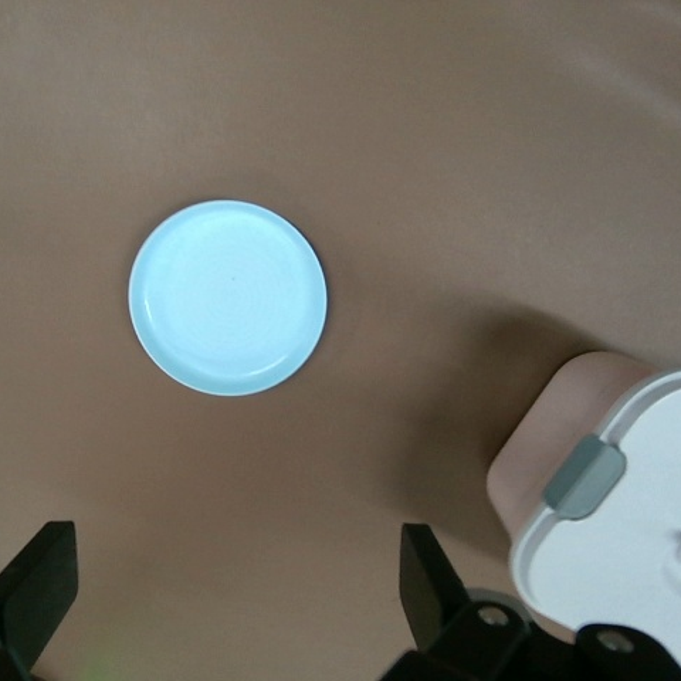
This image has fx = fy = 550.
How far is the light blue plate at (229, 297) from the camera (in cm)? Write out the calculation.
True size ≈ 18.5 cm
Edge pixels: (129, 297), (325, 297)
Size in pixels = 325 - 129 = 196 px
Distance from the camera = focal length × true size / size in pixels = 550 × 18.5 / 196 = 51.9 cm
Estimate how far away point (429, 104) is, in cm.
48.6
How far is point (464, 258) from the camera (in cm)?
52.3
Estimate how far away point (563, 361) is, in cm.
54.9
